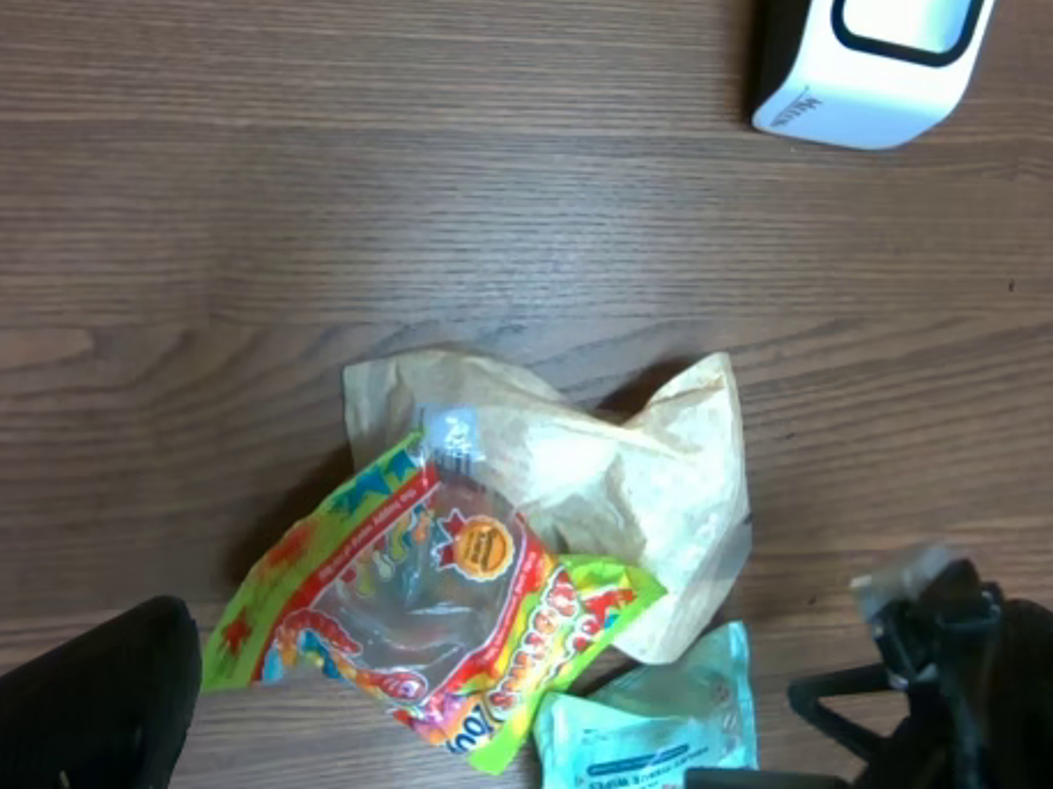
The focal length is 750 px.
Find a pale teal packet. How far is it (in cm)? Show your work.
Position in the image: (660, 723)
Endpoints: (538, 746), (750, 693)
Apparent size = √((750 - 538)² + (746 - 693)²) = 219 px
True size ≈ 10.9 cm
Depth = focal length × true size / apparent size = 750 × 10.9 / 219 = 37.3 cm
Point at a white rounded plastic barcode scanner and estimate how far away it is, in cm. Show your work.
Position in the image: (877, 21)
Endpoints: (764, 55), (975, 55)
Apparent size = 975 - 764 = 211 px
True size ≈ 9.5 cm
Depth = focal length × true size / apparent size = 750 × 9.5 / 211 = 33.8 cm
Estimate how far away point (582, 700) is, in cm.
34.6
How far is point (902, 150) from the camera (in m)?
0.412
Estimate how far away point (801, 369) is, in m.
0.403
